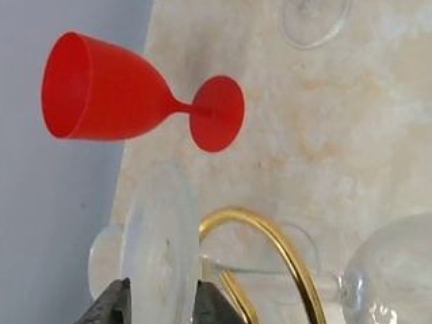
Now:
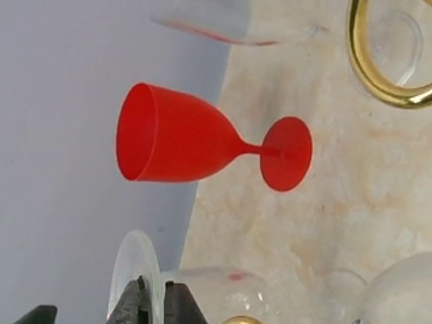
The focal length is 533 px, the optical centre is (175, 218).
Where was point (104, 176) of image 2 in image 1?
[22, 149]
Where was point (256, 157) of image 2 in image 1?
[186, 119]
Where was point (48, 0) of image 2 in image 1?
out of view
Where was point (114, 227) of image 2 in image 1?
[34, 203]
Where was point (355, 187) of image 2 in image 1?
[291, 140]
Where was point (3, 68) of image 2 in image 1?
out of view
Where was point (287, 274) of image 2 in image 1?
[225, 235]
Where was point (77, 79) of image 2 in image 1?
out of view
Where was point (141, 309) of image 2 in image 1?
on the gripper
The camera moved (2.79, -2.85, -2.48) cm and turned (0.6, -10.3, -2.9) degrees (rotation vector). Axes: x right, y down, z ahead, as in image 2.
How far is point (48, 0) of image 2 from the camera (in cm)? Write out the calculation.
In image 1: out of view, so can't triangulate
Depth ≈ 57.0 cm
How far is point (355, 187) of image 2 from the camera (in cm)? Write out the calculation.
In image 1: (291, 140)
Lens distortion: small
Without the rotation = (291, 140) rotated by (-0.6, 10.3, 2.9) degrees = (400, 150)
Parallax in x = 400 − 355 = 45 px
Pixels from centre = 400 − 175 = 225 px
Depth = (focal length × move right − pixels from centre × move ahead) ÷ parallax = (533 × 2.79 − 225 × (-2.48)) ÷ 45 = (1487.07 − (-558)) ÷ 45 = 2045.07 ÷ 45 = 45.4 cm
